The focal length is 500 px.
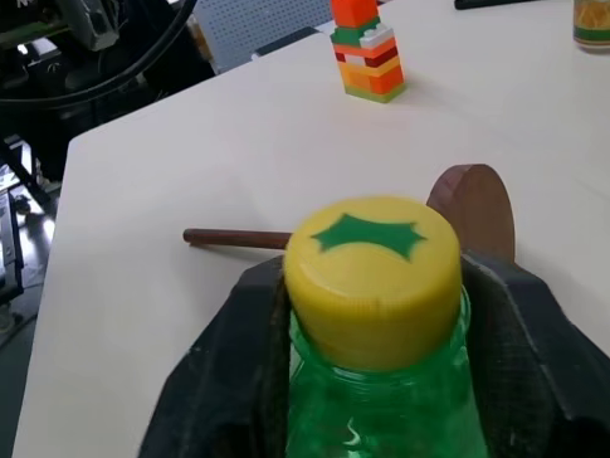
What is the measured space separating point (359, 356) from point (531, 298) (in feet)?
0.088

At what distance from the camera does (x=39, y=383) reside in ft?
1.081

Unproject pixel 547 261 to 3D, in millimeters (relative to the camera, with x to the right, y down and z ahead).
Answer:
(137, 18, 274)

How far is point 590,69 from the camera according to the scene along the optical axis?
416 mm

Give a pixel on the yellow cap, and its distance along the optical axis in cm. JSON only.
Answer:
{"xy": [374, 263], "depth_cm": 7.6}

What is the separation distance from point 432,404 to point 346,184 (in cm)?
32.1

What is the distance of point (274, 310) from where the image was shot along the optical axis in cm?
7.3

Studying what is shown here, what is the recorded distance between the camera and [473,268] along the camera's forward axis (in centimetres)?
8.2

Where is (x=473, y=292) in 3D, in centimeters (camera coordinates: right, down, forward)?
(2.8, 1.1, 8.2)

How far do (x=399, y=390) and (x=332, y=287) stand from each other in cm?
2.3

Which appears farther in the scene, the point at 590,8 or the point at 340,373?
the point at 590,8

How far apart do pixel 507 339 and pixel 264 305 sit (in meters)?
0.034

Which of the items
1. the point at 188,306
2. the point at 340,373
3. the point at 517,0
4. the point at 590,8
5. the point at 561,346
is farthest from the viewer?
the point at 517,0

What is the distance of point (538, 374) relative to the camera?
0.060m

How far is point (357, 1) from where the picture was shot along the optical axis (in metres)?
0.443

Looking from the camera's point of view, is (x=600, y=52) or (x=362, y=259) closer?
(x=362, y=259)

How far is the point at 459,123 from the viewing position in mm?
416

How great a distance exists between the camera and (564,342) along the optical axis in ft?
0.202
